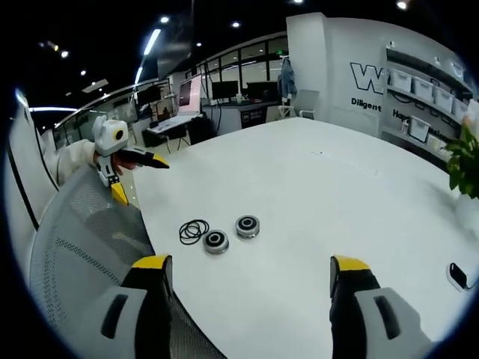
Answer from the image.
Is the small metal wheel seen at (247, 224) more than 2cm in width? Write 1 for yes and 0 for no.
Answer:
1
